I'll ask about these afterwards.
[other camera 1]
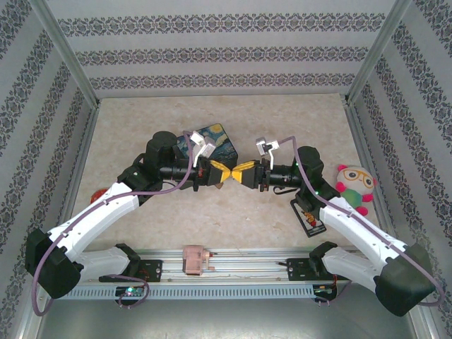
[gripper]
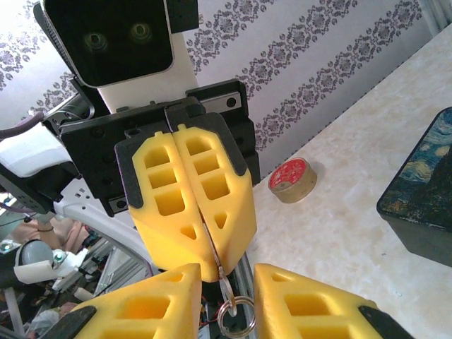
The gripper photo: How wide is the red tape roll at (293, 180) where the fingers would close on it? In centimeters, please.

9.3

